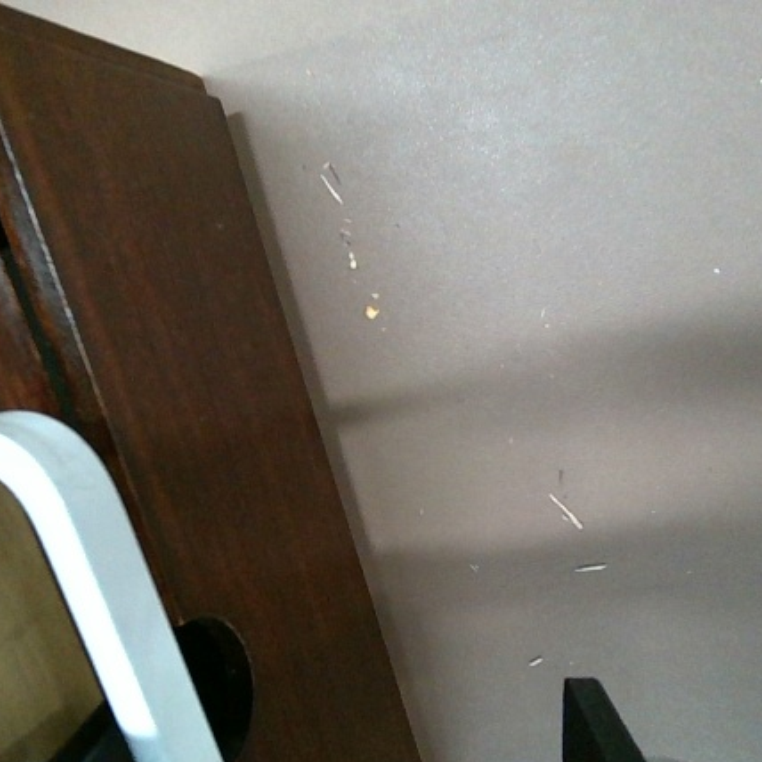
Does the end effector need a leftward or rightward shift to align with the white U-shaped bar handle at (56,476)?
left
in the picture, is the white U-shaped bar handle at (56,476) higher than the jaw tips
yes
